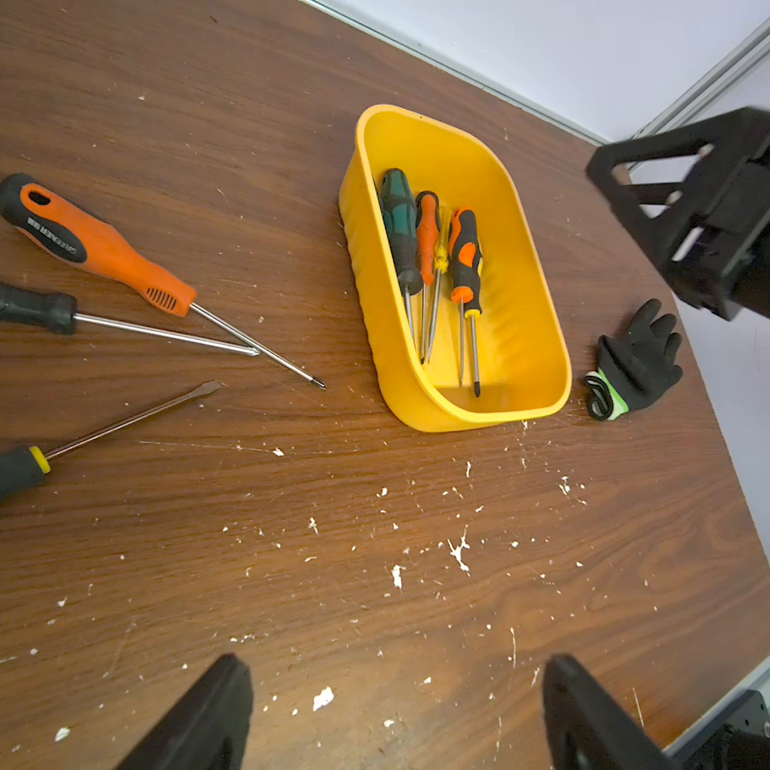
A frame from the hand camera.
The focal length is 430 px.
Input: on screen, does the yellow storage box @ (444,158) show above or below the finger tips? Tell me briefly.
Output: The yellow storage box @ (444,158) appears above the finger tips in the photo.
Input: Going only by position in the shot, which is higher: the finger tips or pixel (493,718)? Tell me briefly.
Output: The finger tips are higher in the shot.
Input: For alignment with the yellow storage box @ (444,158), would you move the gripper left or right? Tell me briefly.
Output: right
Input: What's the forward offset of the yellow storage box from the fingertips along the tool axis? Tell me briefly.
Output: Roughly 387 millimetres ahead of the tips.
